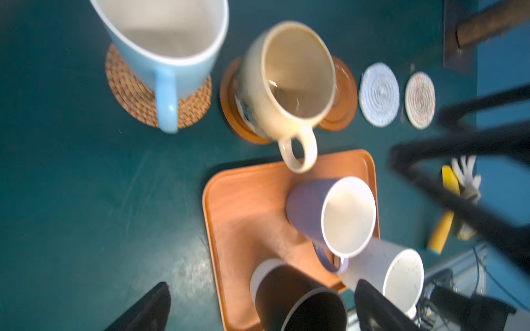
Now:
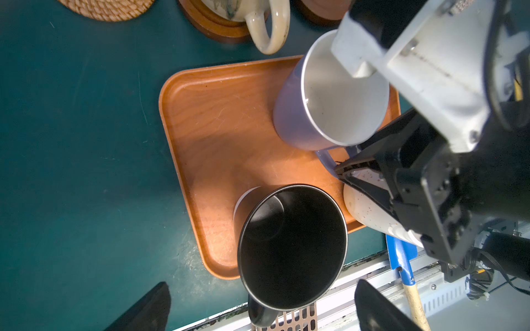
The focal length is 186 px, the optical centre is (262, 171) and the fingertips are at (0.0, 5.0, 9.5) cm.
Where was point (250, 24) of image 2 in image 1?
[282, 148]
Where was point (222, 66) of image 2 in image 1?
[254, 167]
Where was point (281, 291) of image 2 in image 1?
out of view
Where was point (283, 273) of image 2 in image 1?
out of view
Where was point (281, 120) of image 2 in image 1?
[294, 212]
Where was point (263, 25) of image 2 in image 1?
[290, 149]
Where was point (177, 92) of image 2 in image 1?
[216, 185]
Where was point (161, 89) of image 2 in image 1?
[206, 185]
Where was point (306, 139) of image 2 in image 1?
[312, 237]
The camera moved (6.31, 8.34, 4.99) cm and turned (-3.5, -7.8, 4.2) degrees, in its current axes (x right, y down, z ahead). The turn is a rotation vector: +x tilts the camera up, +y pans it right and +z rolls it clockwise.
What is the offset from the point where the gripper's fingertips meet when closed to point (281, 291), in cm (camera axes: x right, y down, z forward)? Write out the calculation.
Same point in image 1: out of view, so can't triangulate
Depth ~ 14.4 cm
Right of the camera ~ 1.4 cm
Down from the camera ~ 8.7 cm
Offset = (right, down, depth) - fingertips = (1.4, 8.7, 14.4) - (0.0, 5.0, 9.5) = (1.4, 3.7, 4.9) cm
Between the fingers? no
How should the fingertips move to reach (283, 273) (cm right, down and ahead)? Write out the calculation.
Same point in image 1: out of view, so can't triangulate
Depth ~ 16.5 cm
Right of the camera ~ 1.9 cm
Down from the camera ~ 8.5 cm
Offset = (right, down, depth) - fingertips = (1.9, 8.5, 16.5) - (0.0, 5.0, 9.5) = (1.9, 3.5, 7.0) cm
Between the fingers? no
